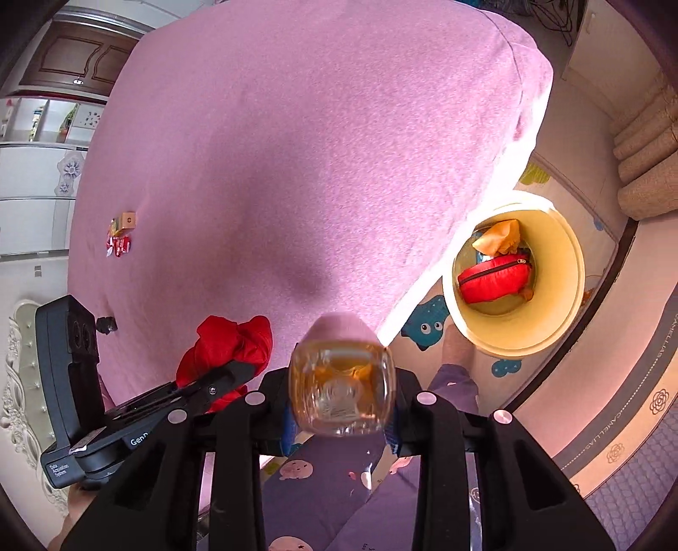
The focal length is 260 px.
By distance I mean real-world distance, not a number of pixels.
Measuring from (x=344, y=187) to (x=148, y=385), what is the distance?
0.652 metres

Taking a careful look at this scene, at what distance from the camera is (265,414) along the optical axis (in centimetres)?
7.5

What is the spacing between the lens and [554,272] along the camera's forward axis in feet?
1.368

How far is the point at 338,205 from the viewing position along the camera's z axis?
21.3 centimetres

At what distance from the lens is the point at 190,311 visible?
13.28 inches

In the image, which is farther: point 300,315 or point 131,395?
point 131,395

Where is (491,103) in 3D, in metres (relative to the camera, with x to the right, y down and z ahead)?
(0.138, -0.163, 0.160)

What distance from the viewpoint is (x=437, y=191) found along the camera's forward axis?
0.193 m

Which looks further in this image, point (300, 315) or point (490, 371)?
point (490, 371)

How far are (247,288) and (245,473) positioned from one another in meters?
0.236

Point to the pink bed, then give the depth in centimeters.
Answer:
(297,148), 22.3 centimeters

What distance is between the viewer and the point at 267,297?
0.257 meters

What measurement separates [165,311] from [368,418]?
0.436m

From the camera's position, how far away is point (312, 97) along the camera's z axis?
0.211 m

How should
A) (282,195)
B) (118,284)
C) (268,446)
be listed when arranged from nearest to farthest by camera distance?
(268,446) → (282,195) → (118,284)

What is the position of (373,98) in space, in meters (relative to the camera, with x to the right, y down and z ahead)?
(0.031, -0.165, 0.186)

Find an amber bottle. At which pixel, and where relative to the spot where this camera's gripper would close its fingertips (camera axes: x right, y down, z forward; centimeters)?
(341, 392), offset (0.0, -0.1, -4.8)

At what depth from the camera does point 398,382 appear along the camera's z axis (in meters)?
0.088

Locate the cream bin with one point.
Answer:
[564,305]

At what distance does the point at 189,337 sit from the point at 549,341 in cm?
60.2
